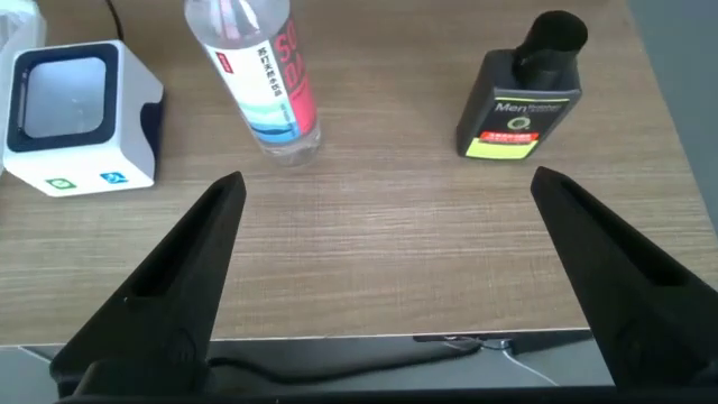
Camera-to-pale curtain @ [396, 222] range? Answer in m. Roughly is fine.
I don't see a pale curtain.

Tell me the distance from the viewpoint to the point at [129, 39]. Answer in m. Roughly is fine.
Estimated at 0.39 m.

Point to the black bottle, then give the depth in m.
[522, 101], 0.23 m

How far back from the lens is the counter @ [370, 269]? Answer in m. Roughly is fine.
It's 0.30 m away.

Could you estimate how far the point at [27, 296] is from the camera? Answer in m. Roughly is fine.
The depth is 0.30 m.

